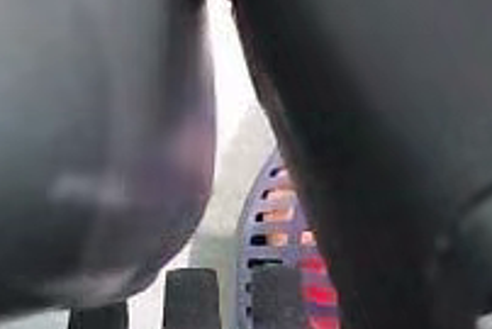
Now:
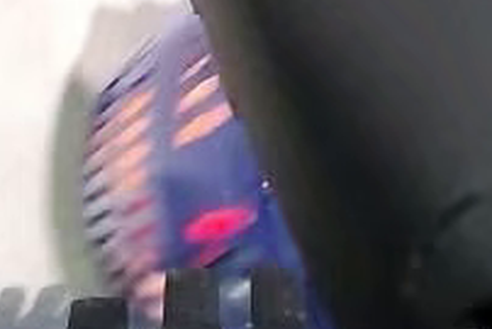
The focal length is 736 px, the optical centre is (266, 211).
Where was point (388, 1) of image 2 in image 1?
moved
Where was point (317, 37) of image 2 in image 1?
on the gripper
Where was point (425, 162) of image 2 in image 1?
on the gripper
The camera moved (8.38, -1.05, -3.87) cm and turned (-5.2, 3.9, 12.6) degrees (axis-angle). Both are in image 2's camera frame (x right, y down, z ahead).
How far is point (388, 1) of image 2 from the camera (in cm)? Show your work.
In image 1: it moved, so can't triangulate
Estimated depth ≈ 6.2 cm
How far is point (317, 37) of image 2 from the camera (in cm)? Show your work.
In image 1: it moves with the camera, so can't triangulate
Estimated depth ≈ 6.4 cm
